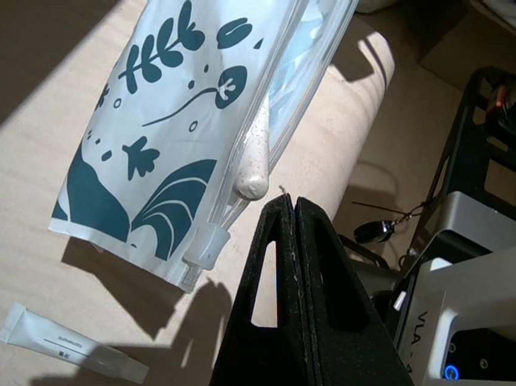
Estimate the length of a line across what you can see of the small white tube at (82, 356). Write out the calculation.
Physical size ≈ 7.2 cm
Endpoints: (5, 320), (140, 384)
Apparent size = √((140 − 5)² + (384 − 320)²) = 149 px
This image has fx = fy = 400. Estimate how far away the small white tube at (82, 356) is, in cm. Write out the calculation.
Distance = focal length × physical size ÷ apparent size = 400 × 7.2 ÷ 149 = 19.3 cm
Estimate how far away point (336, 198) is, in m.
0.291
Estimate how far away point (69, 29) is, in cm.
25.2
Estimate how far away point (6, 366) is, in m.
0.186
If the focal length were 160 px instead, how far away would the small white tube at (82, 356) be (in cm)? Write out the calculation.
Distance = focal length × physical size ÷ apparent size = 160 × 7.2 ÷ 149 = 7.7 cm
